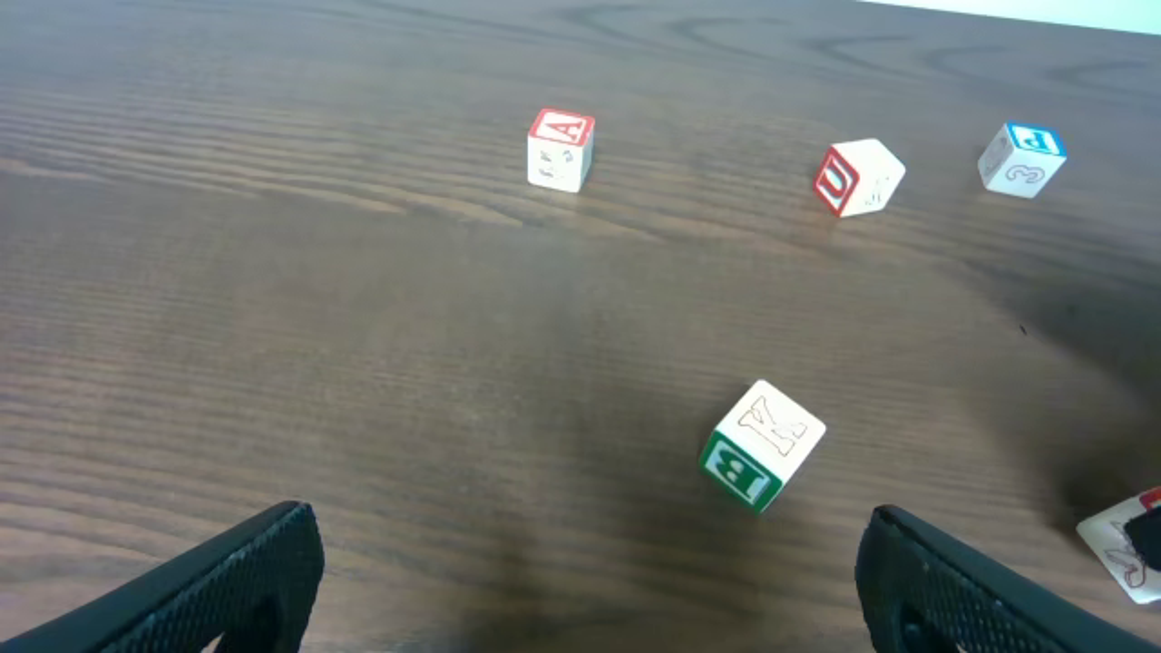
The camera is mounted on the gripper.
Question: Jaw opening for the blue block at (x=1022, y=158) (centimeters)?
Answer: 3.9 cm

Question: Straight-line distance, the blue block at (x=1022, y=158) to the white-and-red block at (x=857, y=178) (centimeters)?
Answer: 11.7 cm

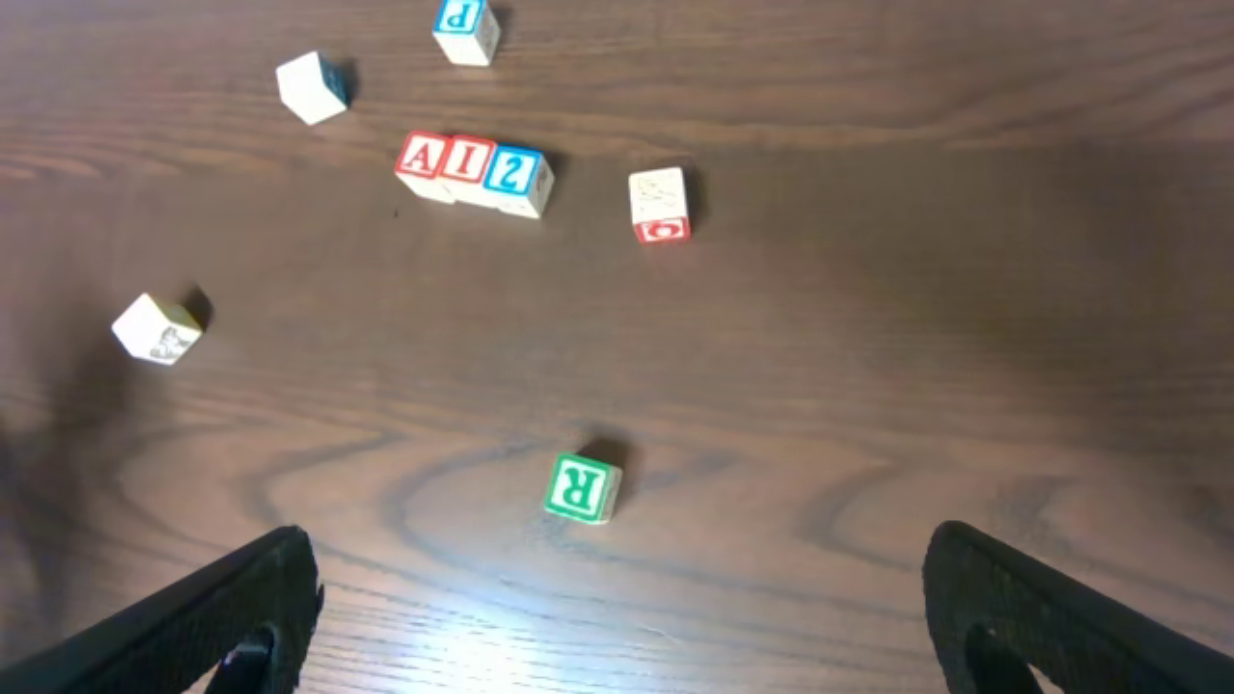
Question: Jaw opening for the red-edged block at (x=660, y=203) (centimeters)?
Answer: 3.0 cm

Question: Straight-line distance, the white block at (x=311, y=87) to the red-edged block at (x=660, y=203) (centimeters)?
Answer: 25.4 cm

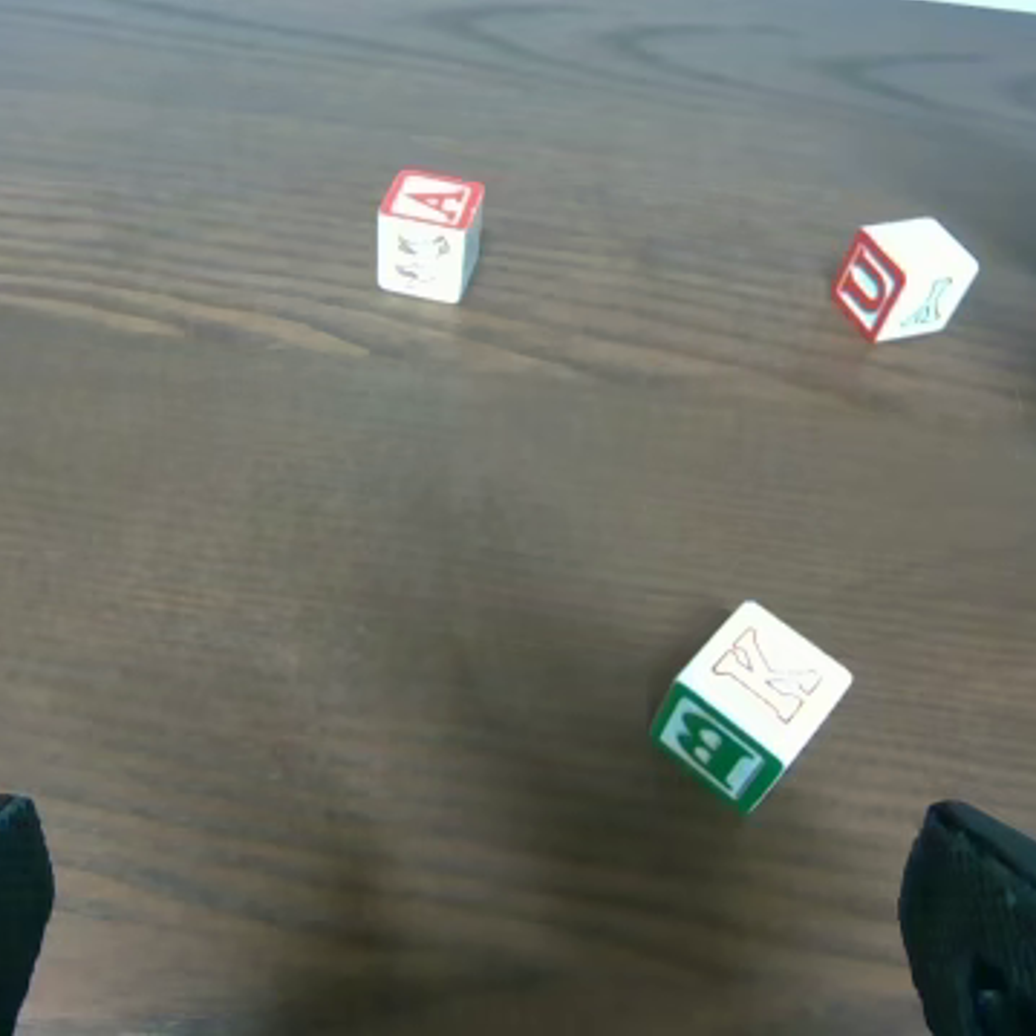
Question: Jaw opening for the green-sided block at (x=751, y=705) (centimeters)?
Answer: 3.0 cm

